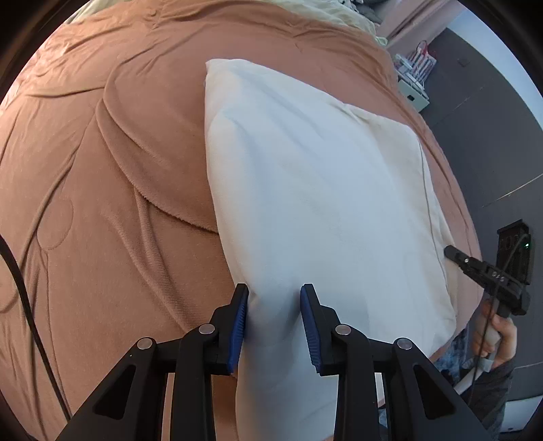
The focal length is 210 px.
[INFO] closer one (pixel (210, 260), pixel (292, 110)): pixel (210, 260)
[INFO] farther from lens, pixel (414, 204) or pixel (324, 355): pixel (414, 204)
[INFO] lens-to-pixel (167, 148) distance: 0.169m
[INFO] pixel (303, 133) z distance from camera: 0.186m
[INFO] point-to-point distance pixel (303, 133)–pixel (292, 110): 0.034m
